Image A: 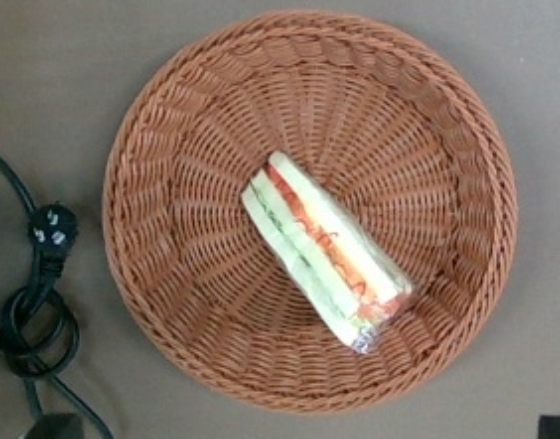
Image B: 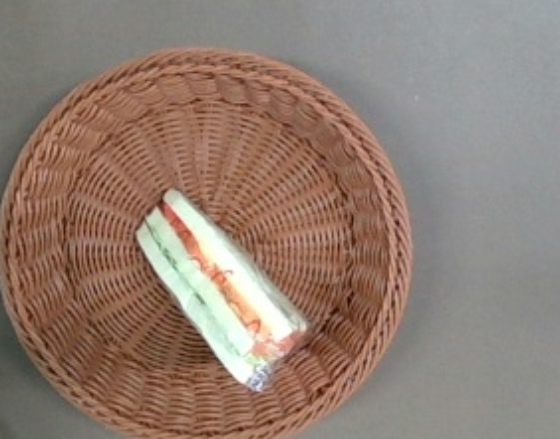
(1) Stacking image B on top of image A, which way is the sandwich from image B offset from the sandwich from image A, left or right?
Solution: Left
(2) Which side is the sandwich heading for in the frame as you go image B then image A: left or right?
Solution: Right
